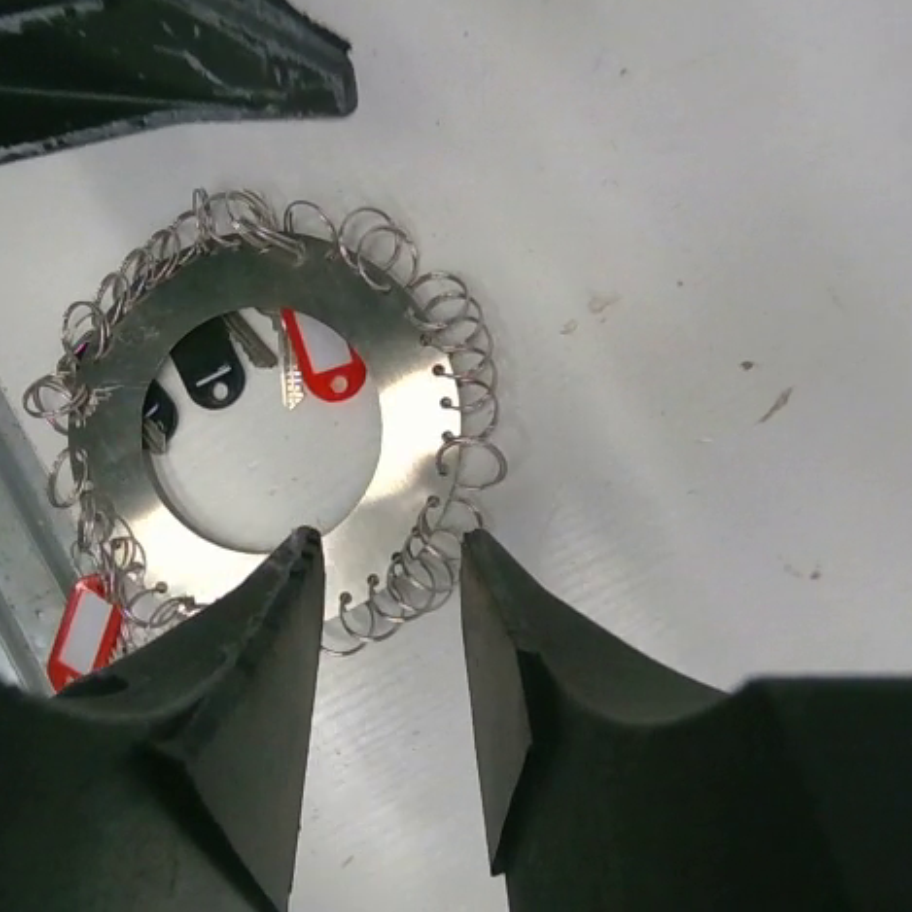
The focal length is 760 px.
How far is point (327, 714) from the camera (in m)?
0.26
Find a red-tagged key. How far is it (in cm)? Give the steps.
Location: (88, 634)
Opposite edges: (60, 628), (116, 646)
Size in pixels = √((116 - 60)² + (646 - 628)²) = 59 px
Physical size ≈ 2.2 cm
Distance from the camera = focal length · physical size / size in pixels = 760 · 2.2 / 59 = 28.3 cm
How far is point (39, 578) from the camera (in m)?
0.28
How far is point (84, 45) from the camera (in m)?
0.11
